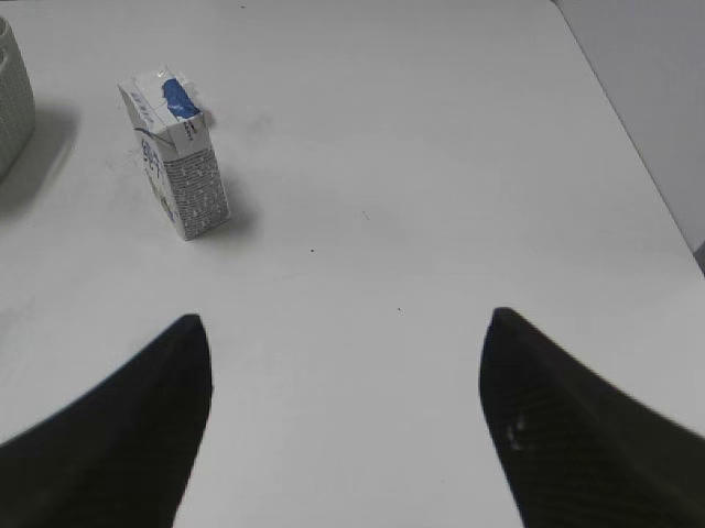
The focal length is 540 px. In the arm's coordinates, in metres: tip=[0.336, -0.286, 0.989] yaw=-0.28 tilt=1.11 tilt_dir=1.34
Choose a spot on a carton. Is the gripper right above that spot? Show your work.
Carton: at (176, 153)
Spot straight below the gripper: below the image
Error right in the image: about -0.115 m
Error up in the image: about 0.205 m
Image right, in the arm's axes = (cos(yaw), sin(yaw)) = (cos(-0.28), sin(-0.28)) = (0.961, -0.276)
Image up, in the arm's axes = (-sin(yaw), cos(yaw)) = (0.276, 0.961)
Move = error right * image right + error up * image up = -0.115 * (0.961, -0.276) + 0.205 * (0.276, 0.961) = (-0.054, 0.229) m
Goal = tip + move = (0.336, -0.286) + (-0.054, 0.229) = (0.282, -0.057) m
Length of the move = sqrt((-0.054)^2 + 0.229^2) = 0.235 m
Lined up (within 0.02 m)? 0.235 >= 0.02, so no
